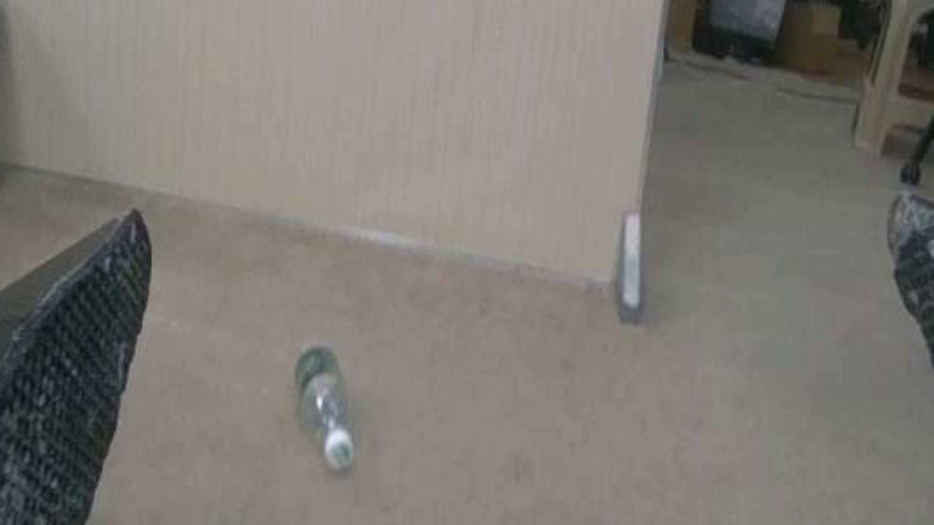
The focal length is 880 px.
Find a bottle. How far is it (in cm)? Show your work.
Position in the image: (321, 388)
Opposite edges: (313, 347), (332, 470)
Size in the image = sqrt((332 - 313)**2 + (470 - 347)**2) = 124 px
Physical size ~ 14.7 cm
Depth = focal length * physical size / size in the image = 880 * 14.7 / 124 = 104.3 cm
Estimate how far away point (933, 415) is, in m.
1.379
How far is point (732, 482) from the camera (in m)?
1.106
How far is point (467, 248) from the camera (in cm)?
158.1
